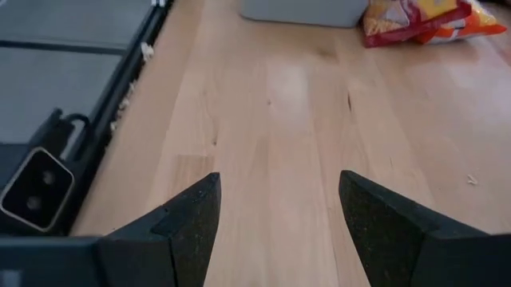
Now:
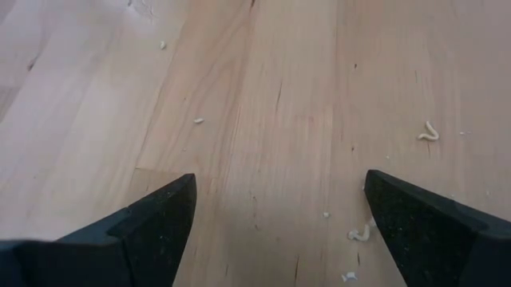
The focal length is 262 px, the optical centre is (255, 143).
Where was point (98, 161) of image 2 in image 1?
[301, 205]
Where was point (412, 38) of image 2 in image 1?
[441, 133]
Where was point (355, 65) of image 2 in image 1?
[420, 146]
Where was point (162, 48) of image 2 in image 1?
[307, 134]
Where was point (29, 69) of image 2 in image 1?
[214, 145]
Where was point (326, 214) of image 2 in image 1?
hidden
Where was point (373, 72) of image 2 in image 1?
[431, 150]
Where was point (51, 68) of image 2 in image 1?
[232, 145]
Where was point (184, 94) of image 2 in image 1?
[335, 162]
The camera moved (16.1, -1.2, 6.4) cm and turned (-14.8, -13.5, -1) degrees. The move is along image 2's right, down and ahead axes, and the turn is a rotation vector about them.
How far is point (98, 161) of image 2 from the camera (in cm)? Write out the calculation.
In image 1: (301, 205)
Lens distortion: small
With the camera's turn undone = (301, 205) rotated by (14.8, 13.5, 1) degrees = (366, 139)
Disparity in x = 366 - 98 = 268 px
Pixels from centre = 366 - 255 = 111 px
Depth = (focal length * move right - pixels from centre * move ahead) / disparity = (262 * 16.1 - 111 * 6.4) / 268 = (4218.2 - 710.4) / 268 = 3507.8 / 268 = 13.1 cm
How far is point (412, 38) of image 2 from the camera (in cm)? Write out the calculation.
In image 1: (441, 133)
Lens distortion: small
With the camera's turn undone = (441, 133) rotated by (14.8, 13.5, 1) degrees = (570, 56)
Disparity in x = 570 - 412 = 158 px
Pixels from centre = 570 - 255 = 315 px
Depth = (focal length * move right - pixels from centre * move ahead) / disparity = (262 * 16.1 - 315 * 6.4) / 158 = (4218.2 - 2016) / 158 = 2202.2 / 158 = 13.9 cm
